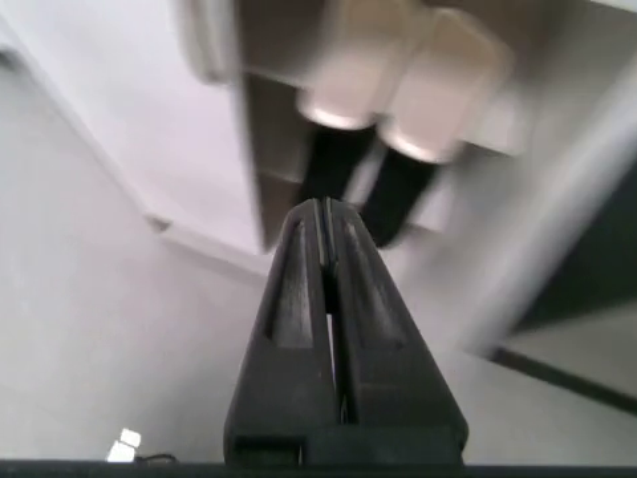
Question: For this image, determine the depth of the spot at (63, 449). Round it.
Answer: 83cm

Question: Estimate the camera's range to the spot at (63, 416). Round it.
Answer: 84cm

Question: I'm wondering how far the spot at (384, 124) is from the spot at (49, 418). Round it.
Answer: 87cm

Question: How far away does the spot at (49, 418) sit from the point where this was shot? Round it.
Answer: 84cm

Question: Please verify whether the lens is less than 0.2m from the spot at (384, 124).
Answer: no

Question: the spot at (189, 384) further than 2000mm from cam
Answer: no

